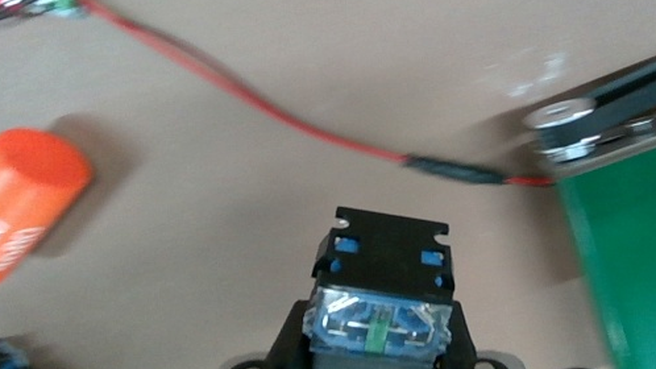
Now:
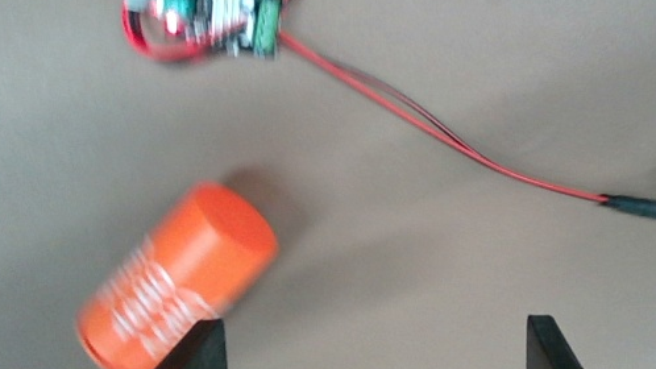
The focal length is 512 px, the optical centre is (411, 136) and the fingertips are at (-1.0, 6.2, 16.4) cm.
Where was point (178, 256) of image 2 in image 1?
out of view
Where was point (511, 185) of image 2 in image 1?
[315, 141]
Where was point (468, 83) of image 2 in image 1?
[266, 46]
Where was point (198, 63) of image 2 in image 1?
[6, 21]
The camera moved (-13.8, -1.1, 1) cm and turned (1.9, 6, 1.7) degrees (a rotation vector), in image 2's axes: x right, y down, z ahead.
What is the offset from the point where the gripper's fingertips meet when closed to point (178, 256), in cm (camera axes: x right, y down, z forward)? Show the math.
Same point in image 1: out of view, so can't triangulate
Depth ≈ 21.3 cm
Right of the camera = (x - centre x) * depth / focal length = (178 - 411) * 21.3 / 512 = -9.7 cm
Down from the camera = (y - centre y) * depth / focal length = (256 - 136) * 21.3 / 512 = 5.0 cm
From the fingertips = (right, down, depth) - fingertips = (-9.7, 5.0, 21.3) - (-1.0, 6.2, 16.4) = (-8.7, -1.2, 4.9) cm
Is that point where the fingertips would close? no
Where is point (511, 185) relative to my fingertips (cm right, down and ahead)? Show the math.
Same point in image 1: (315, 141)
Lens distortion: small
Without the rotation = (315, 141) rotated by (-1.9, -6, -1.7) degrees = (259, 162)
Disparity in x = 259 - 511 = -252 px
Pixels from centre = 259 - 411 = -152 px
Depth = (focal length * move right - pixels from centre * move ahead) / disparity = (512 * (-13.8) - (-152) * 1) / (-252) = (-7065.6 - (-152)) / (-252) = -6913.6 / (-252) = 27.4 cm
Right of the camera = (x - centre x) * depth / focal length = (511 - 411) * 27.4 / 512 = 5.4 cm
Down from the camera = (y - centre y) * depth / focal length = (185 - 136) * 27.4 / 512 = 2.6 cm
From the fingertips = (right, down, depth) - fingertips = (5.4, 2.6, 27.4) - (-1.0, 6.2, 16.4) = (6.4, -3.6, 11.0) cm
Is that point where the fingertips would close? no
